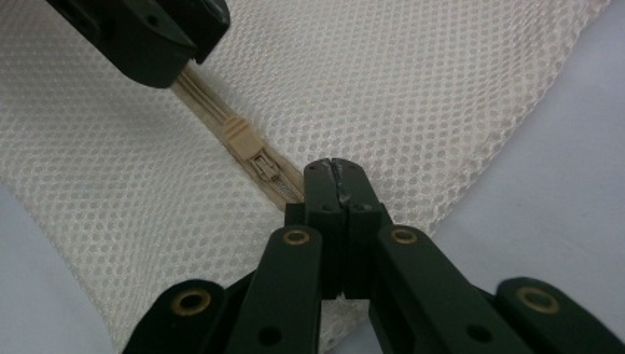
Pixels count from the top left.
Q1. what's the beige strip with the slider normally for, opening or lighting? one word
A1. opening

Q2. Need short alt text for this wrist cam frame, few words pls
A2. Gripper at a zipper on white mesh fabric

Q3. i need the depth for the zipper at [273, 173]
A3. around 10.0 cm

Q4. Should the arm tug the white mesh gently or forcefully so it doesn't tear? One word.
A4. Gently

